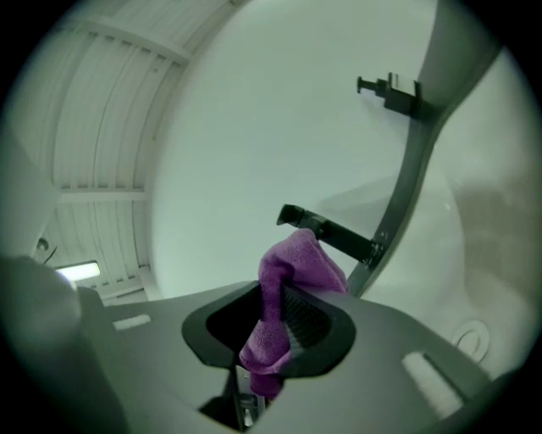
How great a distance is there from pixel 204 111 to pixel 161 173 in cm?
70.7

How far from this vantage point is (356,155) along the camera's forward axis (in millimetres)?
244

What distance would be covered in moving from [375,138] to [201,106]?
0.823m

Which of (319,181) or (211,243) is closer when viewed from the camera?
(319,181)

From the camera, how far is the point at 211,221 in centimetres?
51.6

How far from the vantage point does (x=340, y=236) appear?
8.73 inches

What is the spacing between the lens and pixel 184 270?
0.732 meters

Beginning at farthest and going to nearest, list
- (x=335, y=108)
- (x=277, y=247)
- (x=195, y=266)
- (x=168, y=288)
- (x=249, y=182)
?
(x=168, y=288) → (x=195, y=266) → (x=249, y=182) → (x=335, y=108) → (x=277, y=247)

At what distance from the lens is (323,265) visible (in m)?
0.097

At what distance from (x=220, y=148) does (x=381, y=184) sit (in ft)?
1.765

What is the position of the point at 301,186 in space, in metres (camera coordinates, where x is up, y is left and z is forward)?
(0.076, -0.075, 0.318)

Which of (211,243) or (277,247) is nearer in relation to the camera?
(277,247)

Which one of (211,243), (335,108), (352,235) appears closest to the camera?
(352,235)

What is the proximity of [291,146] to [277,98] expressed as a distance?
0.183 m

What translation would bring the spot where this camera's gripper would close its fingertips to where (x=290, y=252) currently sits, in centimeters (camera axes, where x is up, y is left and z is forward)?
(2.3, -2.3, -0.4)

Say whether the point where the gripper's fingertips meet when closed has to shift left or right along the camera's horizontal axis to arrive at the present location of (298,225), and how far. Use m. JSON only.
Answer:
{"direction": "right", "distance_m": 0.062}

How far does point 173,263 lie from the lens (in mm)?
834

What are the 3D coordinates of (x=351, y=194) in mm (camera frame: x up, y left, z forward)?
(48, -181, 260)

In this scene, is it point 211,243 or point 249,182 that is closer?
point 249,182

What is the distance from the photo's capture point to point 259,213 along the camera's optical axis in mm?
388

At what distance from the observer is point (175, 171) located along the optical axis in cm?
69.0

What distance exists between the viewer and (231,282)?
483mm

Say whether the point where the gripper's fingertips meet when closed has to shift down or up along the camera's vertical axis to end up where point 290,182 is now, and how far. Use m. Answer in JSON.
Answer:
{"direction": "up", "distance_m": 0.141}

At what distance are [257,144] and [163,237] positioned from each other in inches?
43.42

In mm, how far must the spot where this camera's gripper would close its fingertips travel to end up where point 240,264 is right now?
379

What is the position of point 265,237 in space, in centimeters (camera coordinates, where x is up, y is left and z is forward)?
(-6.7, 1.9, 38.5)

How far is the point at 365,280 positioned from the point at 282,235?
228mm
